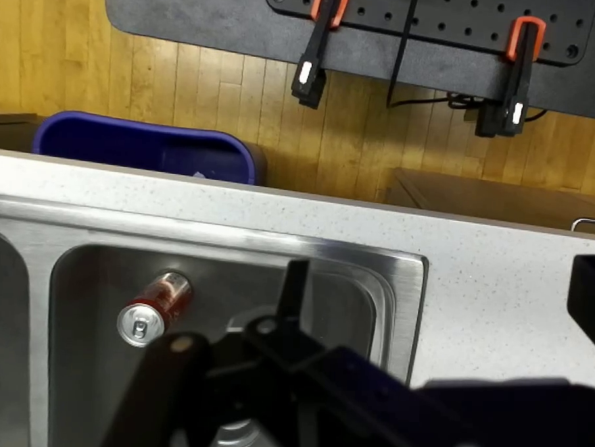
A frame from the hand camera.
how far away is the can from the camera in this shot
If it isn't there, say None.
0.591 meters
